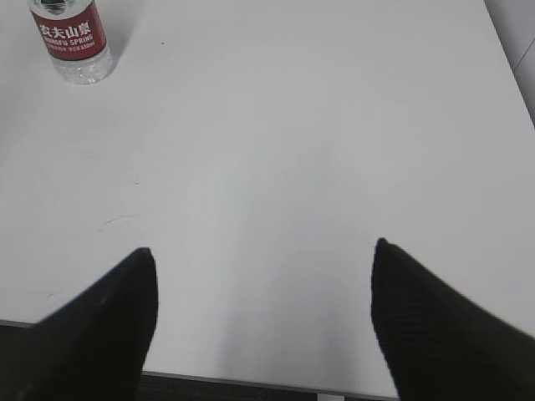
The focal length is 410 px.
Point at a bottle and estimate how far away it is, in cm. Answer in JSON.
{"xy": [73, 42], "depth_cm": 41.0}
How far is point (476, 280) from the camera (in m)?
0.353
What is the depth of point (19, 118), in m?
0.424
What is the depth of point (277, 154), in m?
0.418
